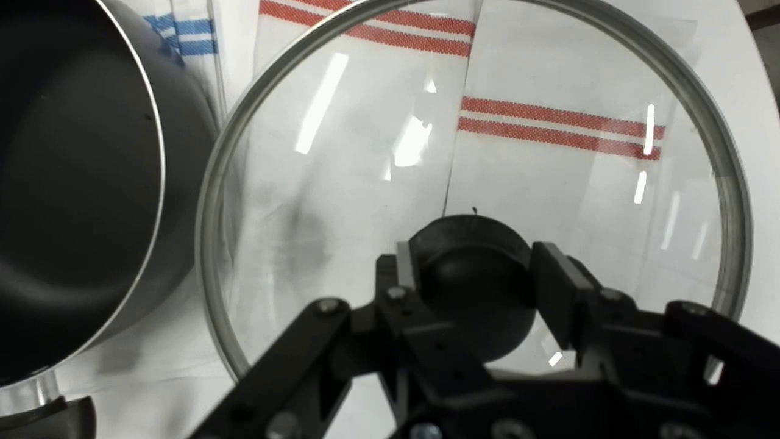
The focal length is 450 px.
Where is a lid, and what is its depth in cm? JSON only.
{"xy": [532, 119], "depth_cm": 31.3}
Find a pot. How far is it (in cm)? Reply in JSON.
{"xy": [109, 130], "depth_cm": 32.7}
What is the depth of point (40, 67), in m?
0.322
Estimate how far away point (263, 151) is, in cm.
32.0
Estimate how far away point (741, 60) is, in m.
0.309
